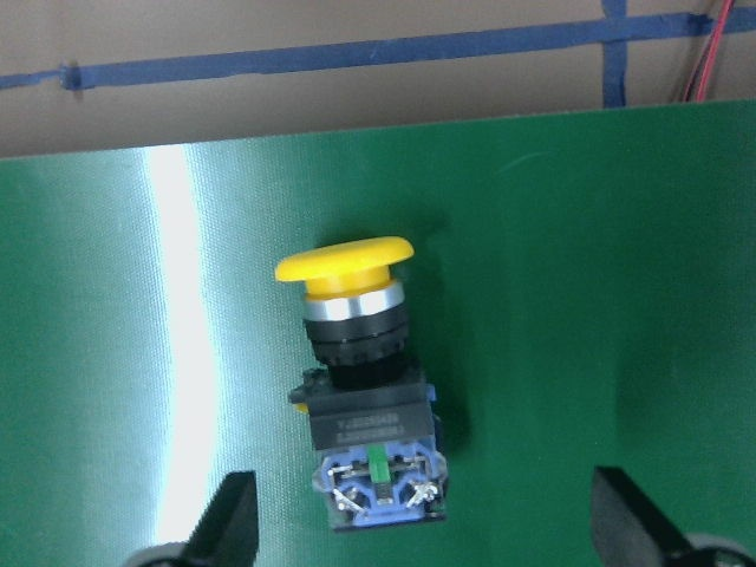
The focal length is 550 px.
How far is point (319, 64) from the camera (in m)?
0.237
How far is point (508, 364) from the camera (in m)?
0.173
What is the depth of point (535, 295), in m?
0.170
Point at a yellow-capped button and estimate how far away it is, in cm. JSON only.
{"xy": [350, 268], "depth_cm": 14.9}
